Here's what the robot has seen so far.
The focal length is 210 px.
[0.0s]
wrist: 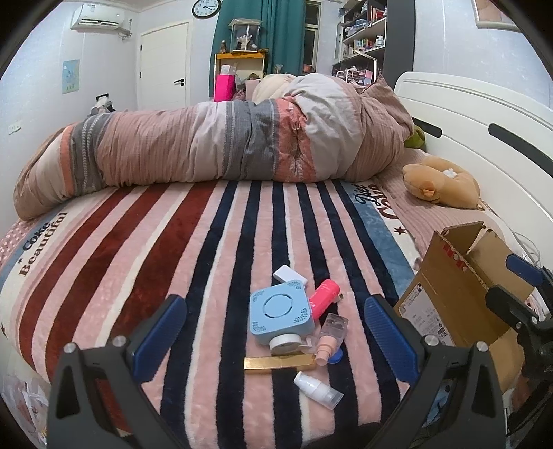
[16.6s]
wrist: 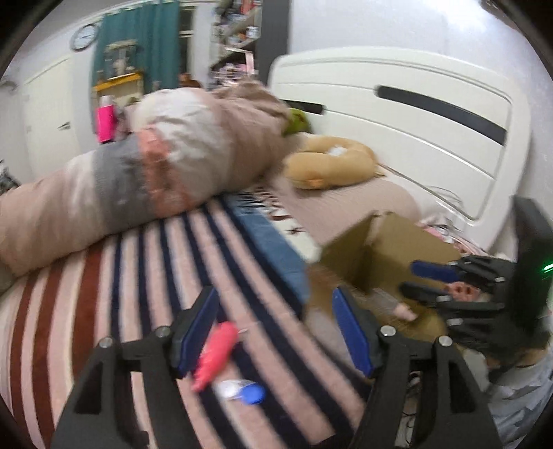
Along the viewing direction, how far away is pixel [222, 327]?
I'd estimate 11.4 inches.
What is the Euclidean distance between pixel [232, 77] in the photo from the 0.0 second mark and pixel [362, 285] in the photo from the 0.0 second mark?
Straight line: 104.4 inches.
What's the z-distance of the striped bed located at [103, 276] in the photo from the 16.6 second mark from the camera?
Approximately 14.6 inches.
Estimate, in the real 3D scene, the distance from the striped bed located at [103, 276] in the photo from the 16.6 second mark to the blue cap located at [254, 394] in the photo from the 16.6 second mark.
Approximately 16.6 inches.
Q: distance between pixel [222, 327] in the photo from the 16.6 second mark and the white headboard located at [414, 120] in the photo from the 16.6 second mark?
31.8 inches
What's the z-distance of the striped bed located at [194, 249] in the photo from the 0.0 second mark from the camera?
Somewhere near 15.2 inches.
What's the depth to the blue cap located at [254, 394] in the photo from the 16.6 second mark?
8.7 inches from the camera.
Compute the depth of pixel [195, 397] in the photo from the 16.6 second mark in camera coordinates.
8.4 inches from the camera.
